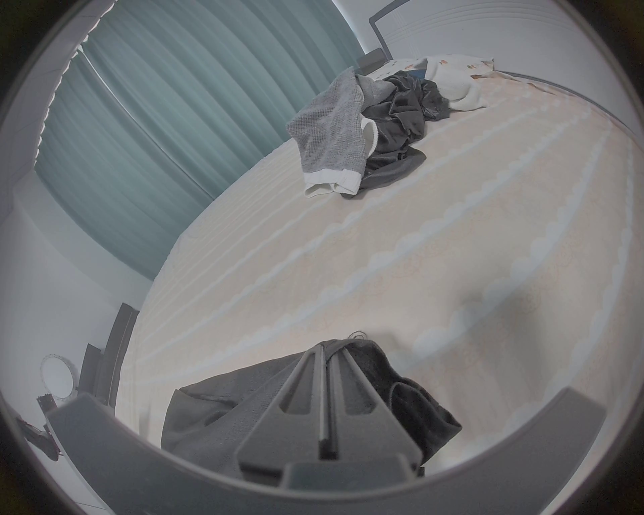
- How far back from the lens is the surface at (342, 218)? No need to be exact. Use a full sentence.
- From where the picture was taken, the surface at (342, 218) is about 21 centimetres away.
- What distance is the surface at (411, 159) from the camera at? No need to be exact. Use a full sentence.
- Measured from the camera, the surface at (411, 159) is 18 centimetres away.
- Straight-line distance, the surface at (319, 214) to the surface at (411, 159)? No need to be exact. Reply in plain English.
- Straight-line distance, the surface at (319, 214) to the surface at (411, 159): 14 centimetres.
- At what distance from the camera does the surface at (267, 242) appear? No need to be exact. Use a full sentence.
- In this image, the depth of the surface at (267, 242) is roughly 27 centimetres.
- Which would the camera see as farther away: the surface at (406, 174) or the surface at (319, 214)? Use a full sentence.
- Comparing how far the surface at (406, 174) and the surface at (319, 214) are from the camera, the farther is the surface at (319, 214).
